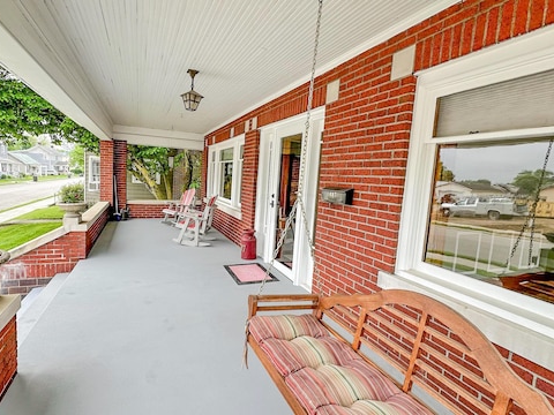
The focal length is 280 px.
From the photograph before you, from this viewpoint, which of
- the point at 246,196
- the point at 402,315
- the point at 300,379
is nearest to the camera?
the point at 300,379

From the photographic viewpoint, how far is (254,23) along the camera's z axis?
7.34ft

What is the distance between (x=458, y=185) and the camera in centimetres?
217

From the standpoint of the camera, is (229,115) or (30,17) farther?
(229,115)

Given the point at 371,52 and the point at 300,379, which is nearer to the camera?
the point at 300,379

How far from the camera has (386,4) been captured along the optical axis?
202 cm

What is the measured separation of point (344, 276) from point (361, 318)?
42.5 inches

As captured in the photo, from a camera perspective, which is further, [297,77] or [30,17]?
[297,77]

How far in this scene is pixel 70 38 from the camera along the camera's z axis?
7.87ft

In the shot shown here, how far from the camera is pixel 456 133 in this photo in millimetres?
2069

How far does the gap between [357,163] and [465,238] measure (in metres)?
1.00

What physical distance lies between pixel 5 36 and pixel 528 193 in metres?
3.28

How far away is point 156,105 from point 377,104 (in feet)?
13.7

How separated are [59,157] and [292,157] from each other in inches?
2333

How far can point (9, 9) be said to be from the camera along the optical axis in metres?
1.46

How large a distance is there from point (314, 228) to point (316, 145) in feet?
3.45

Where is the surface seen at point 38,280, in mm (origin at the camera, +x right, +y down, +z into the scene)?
(-3404, 1046, 3596)

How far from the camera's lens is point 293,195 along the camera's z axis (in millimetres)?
5723

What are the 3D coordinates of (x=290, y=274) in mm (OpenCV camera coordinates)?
(151, 942, 3988)

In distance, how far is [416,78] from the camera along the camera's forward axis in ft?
7.27

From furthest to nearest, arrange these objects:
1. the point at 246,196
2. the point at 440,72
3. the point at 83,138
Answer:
the point at 83,138
the point at 246,196
the point at 440,72

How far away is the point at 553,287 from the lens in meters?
1.81

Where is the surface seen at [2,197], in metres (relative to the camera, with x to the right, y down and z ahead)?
(-15.30, -0.55, 13.80)
